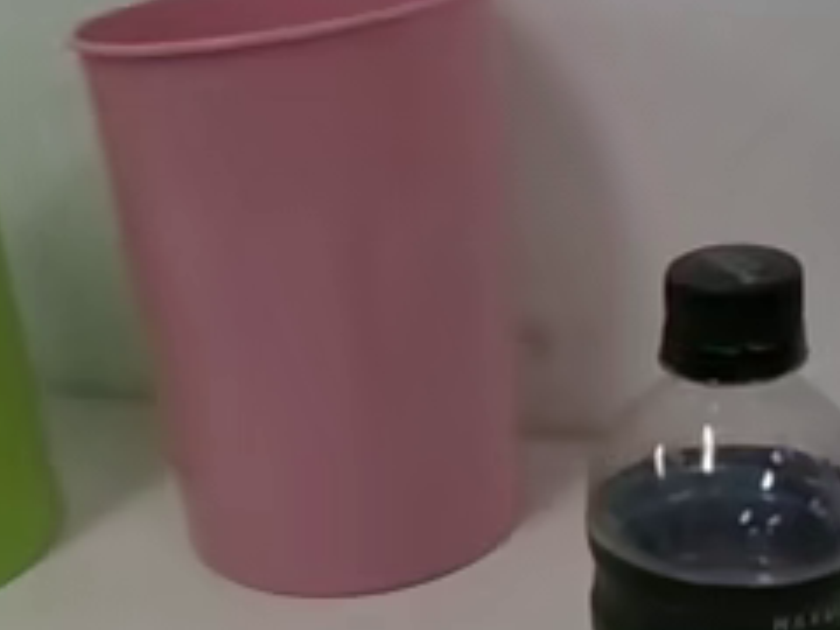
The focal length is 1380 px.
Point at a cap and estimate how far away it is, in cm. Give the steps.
Pixel: (712, 313)
Opposite edges: (666, 315), (803, 315)
Size in pixels = 803 - 666 = 137 px
True size ≈ 2.9 cm
Distance = focal length × true size / size in pixels = 1380 × 2.9 / 137 = 29.2 cm
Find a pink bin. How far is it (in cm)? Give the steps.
Pixel: (316, 222)
Opposite edges: (142, 302), (504, 257)
Size in pixels = √((504 - 142)² + (302 - 257)²) = 365 px
True size ≈ 14.0 cm
Distance = focal length × true size / size in pixels = 1380 × 14.0 / 365 = 52.9 cm
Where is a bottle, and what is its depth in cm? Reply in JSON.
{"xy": [736, 547], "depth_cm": 30.7}
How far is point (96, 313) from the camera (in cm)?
74.5
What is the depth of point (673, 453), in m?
0.316
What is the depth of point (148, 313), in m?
0.536
